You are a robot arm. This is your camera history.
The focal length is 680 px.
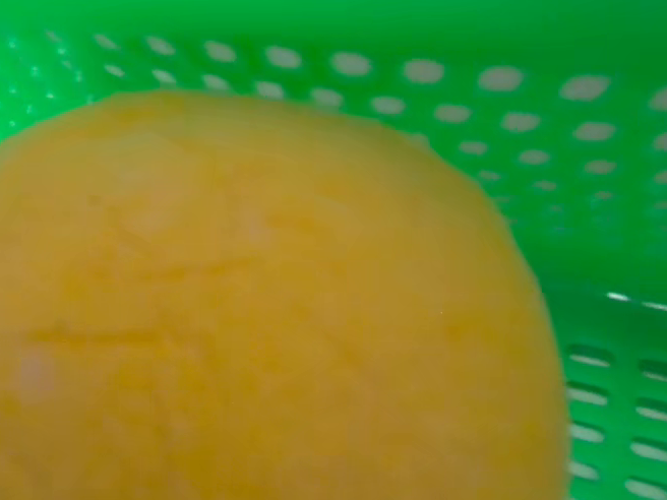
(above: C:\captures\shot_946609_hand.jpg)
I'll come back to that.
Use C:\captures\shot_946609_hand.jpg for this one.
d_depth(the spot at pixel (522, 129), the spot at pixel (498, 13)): 3 centimeters.
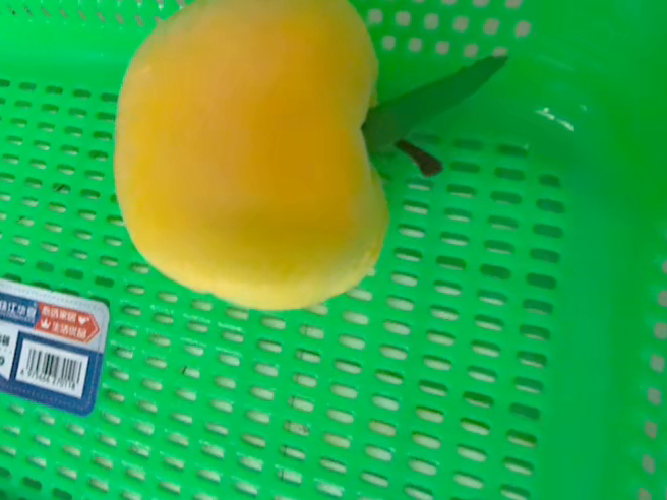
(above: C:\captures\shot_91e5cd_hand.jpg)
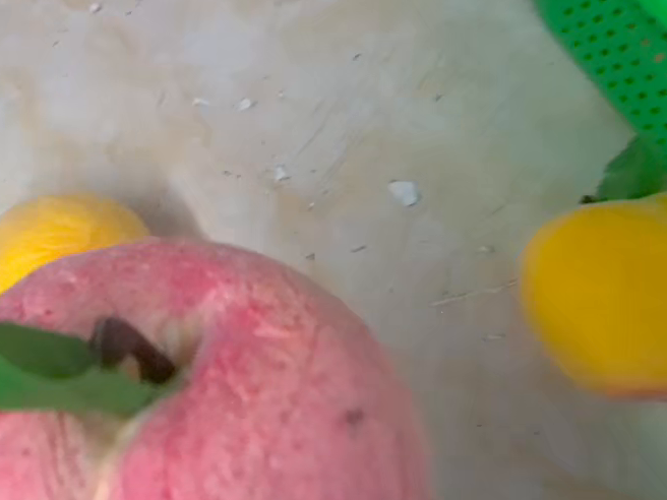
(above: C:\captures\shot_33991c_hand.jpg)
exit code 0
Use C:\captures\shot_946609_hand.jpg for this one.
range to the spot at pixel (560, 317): 15 centimeters.
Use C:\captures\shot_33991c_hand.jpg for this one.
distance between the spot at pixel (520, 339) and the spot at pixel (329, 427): 25 centimeters.
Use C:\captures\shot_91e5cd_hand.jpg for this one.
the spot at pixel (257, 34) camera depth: 15 centimeters.
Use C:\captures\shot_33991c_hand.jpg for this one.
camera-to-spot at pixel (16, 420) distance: 7 centimeters.
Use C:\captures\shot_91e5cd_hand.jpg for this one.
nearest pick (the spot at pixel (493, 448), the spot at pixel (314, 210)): The spot at pixel (314, 210).
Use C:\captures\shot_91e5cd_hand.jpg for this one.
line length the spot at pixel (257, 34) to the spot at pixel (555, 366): 12 centimeters.
